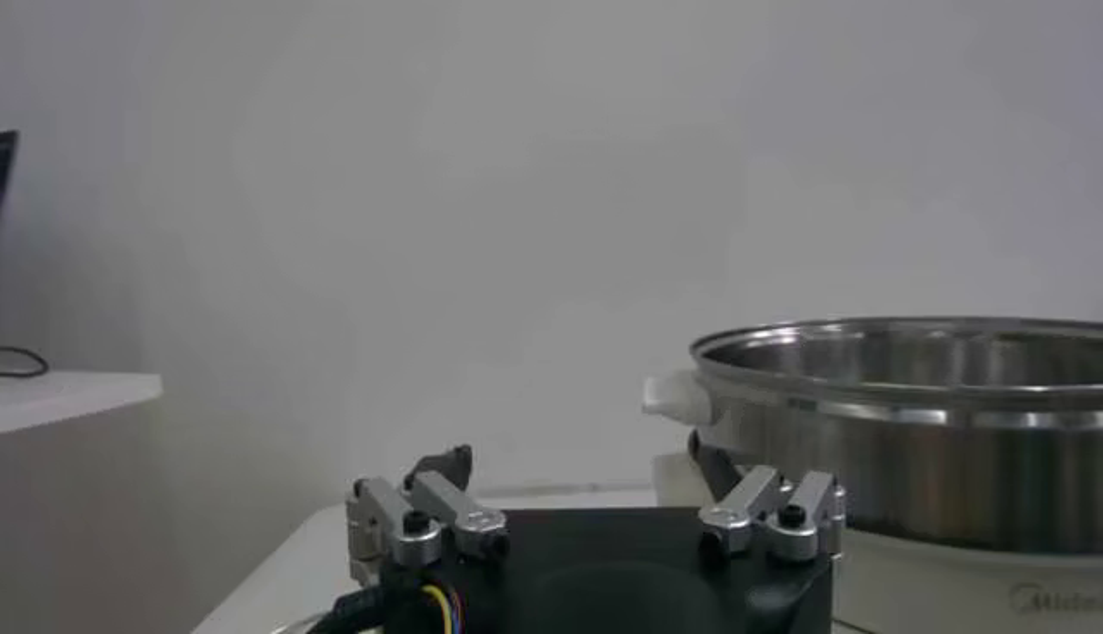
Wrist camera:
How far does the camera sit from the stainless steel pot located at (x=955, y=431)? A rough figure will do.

Approximately 245mm.

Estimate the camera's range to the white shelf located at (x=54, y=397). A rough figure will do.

Depth: 418mm.

